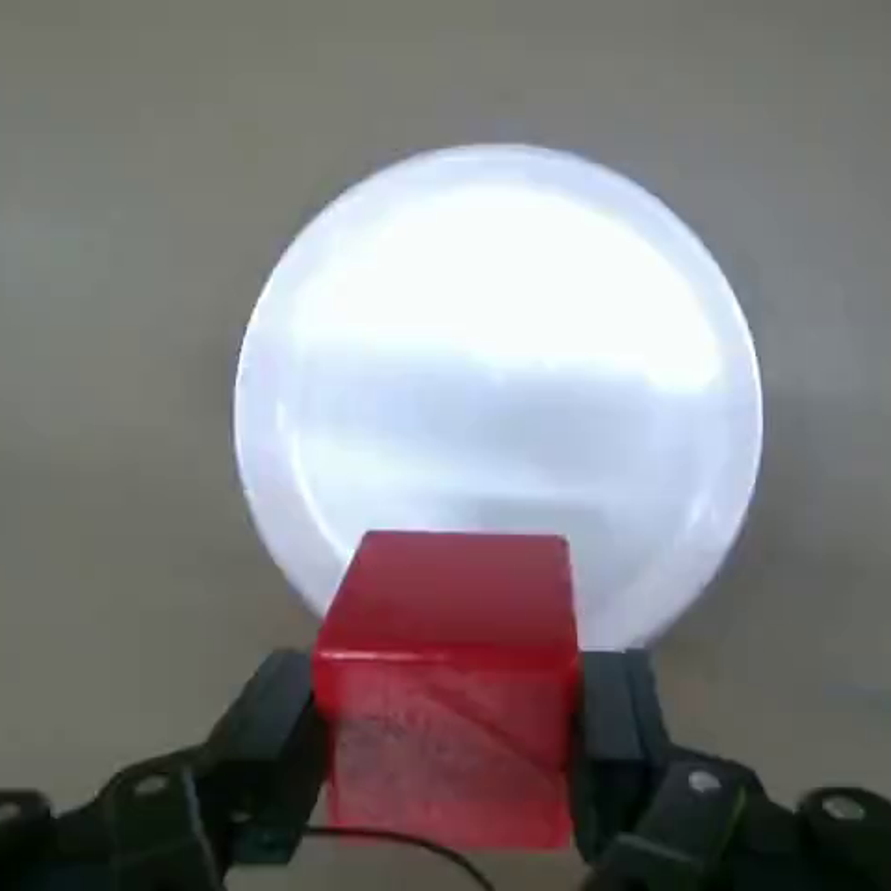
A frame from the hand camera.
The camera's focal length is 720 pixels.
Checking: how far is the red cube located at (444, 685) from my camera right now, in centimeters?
11.9
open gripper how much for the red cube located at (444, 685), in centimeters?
4.4
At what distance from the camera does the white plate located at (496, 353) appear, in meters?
0.255
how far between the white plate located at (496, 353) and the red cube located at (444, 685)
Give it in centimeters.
15.5
